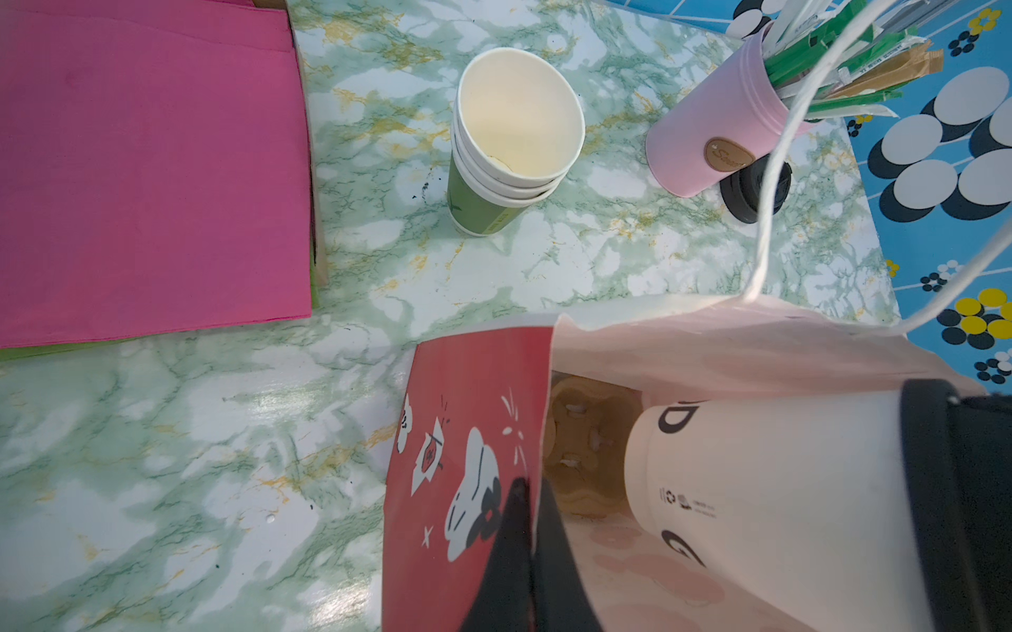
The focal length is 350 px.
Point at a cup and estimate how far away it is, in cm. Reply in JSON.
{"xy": [722, 128], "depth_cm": 37.0}
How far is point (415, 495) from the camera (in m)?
0.171
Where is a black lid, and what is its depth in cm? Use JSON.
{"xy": [739, 187], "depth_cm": 48.0}
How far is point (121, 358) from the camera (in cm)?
24.8
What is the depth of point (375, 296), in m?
0.316
